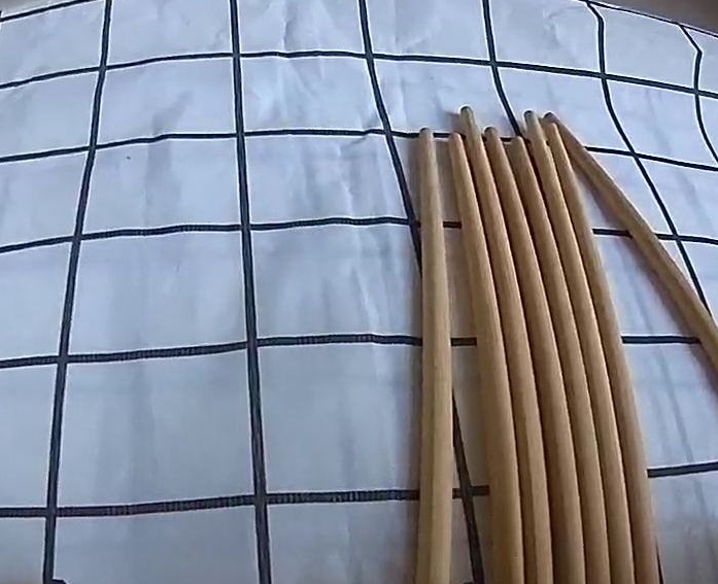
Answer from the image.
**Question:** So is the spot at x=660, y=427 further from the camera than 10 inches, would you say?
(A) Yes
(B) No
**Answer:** B

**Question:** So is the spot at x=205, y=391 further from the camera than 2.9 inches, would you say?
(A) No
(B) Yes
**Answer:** B

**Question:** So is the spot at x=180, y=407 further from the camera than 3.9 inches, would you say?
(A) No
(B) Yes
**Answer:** B

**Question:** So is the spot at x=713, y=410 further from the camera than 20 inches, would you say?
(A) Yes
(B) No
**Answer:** B

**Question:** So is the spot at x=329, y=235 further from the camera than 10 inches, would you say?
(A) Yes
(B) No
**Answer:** B

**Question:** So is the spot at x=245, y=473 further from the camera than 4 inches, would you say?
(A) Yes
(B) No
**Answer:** A

